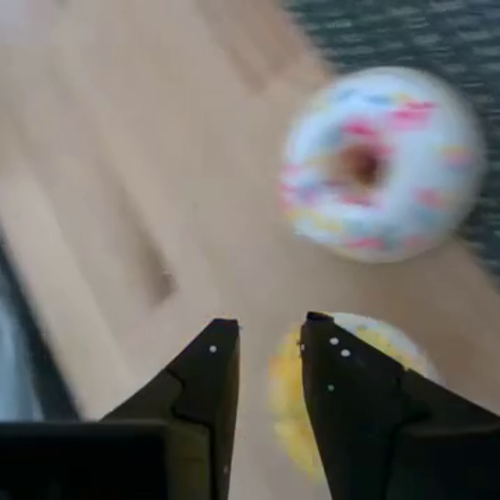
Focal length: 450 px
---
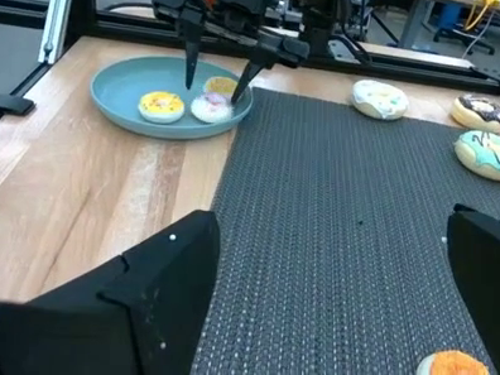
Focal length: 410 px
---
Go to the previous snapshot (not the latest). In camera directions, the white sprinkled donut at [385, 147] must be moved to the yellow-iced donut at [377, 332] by 0.000 m to the left, 0.047 m down and 0.006 m forward.
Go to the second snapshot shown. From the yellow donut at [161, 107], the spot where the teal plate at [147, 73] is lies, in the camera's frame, 0.046 m to the left, 0.053 m up and 0.085 m forward.
